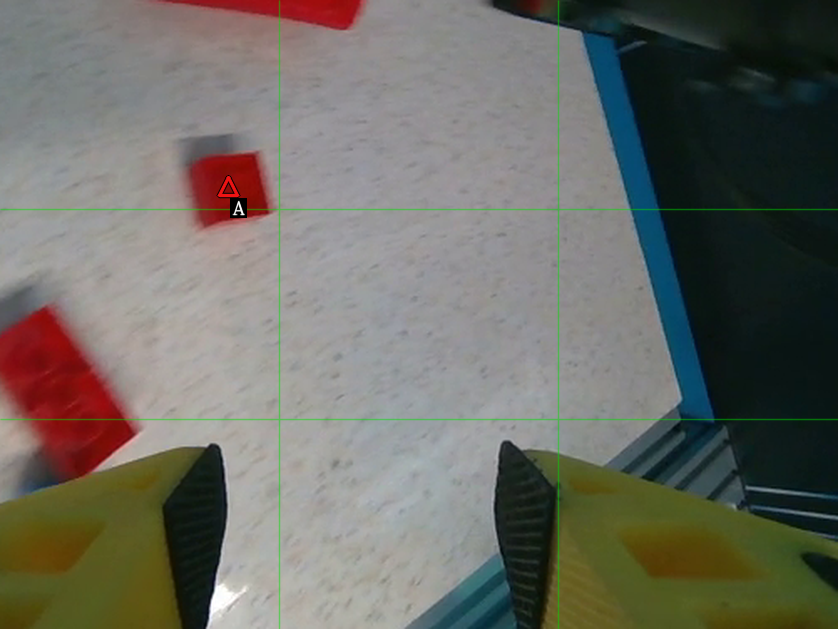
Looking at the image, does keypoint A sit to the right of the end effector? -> no
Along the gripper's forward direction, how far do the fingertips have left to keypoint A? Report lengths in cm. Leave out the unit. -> 22
